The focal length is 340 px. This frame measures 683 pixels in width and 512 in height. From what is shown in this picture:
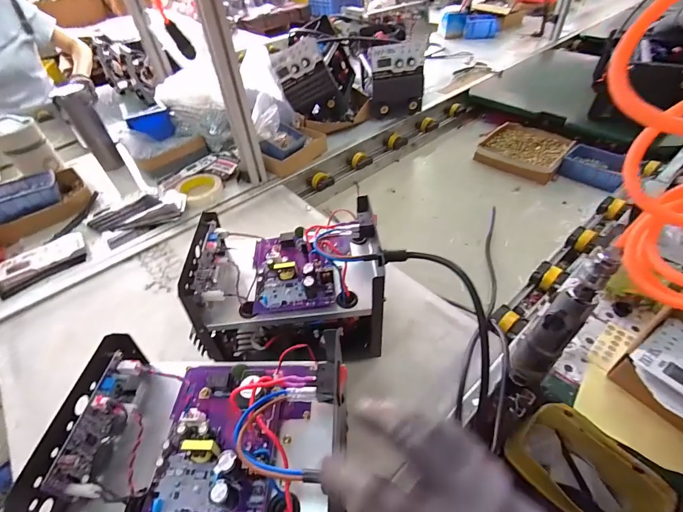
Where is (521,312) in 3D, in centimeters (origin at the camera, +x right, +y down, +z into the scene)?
(31.2, 9.8, 59.8)

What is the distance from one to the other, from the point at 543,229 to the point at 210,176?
79.2 cm

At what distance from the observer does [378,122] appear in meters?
1.054

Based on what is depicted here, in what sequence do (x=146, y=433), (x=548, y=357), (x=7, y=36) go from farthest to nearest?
(x=7, y=36) → (x=548, y=357) → (x=146, y=433)

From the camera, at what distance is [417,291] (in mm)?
572

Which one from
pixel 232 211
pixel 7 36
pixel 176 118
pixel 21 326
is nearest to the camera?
pixel 21 326

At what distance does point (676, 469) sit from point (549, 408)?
0.126 m

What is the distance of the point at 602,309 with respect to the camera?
0.531 metres

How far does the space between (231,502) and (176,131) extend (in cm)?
89.0

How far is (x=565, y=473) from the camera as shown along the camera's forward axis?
1.590 ft

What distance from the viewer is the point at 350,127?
99.1 centimetres

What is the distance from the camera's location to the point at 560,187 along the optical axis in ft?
2.934

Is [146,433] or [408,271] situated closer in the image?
[146,433]

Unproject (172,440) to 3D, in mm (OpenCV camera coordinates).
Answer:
(-148, 161, 300)

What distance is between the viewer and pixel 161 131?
0.867 m

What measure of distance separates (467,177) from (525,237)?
26.1 centimetres

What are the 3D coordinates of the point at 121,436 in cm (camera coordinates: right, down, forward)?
(-21.2, 17.5, 33.1)

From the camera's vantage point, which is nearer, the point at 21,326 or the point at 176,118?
the point at 21,326

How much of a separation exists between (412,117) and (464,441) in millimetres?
1022

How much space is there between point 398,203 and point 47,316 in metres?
0.761

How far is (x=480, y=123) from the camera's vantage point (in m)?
1.190

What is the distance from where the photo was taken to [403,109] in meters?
1.036

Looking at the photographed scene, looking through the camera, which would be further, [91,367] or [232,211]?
[232,211]
